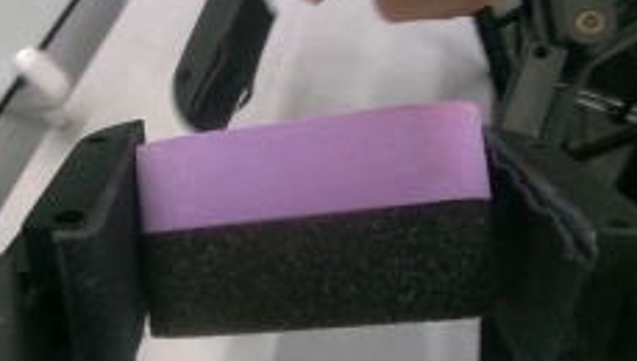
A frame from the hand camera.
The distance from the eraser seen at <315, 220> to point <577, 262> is 1.5 inches.
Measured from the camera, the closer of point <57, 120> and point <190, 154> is point <190, 154>.
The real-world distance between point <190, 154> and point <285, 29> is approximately 9.0 inches.
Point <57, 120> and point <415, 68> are 7.0 inches apart.
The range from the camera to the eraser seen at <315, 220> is 3.8 inches.
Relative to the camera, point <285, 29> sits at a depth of 12.4 inches.
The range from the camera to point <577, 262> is 3.2 inches.
